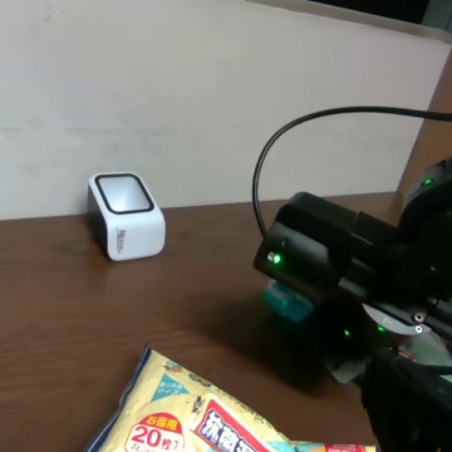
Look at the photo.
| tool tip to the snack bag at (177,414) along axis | 13.3 centimeters |
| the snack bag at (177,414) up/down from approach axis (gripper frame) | down by 17.9 centimeters |
